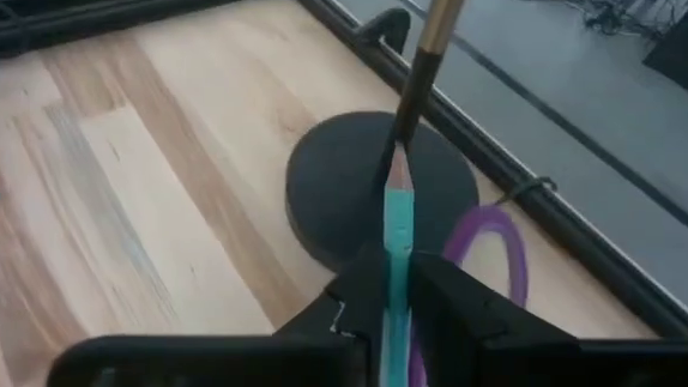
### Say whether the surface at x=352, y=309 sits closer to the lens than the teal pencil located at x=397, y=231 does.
Yes.

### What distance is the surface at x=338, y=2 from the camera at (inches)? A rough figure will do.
18

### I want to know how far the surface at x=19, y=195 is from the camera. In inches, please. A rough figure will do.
11

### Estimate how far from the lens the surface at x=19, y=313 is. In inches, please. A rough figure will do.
10

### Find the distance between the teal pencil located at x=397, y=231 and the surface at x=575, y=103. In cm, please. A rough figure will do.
207

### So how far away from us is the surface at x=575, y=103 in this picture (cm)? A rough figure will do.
180

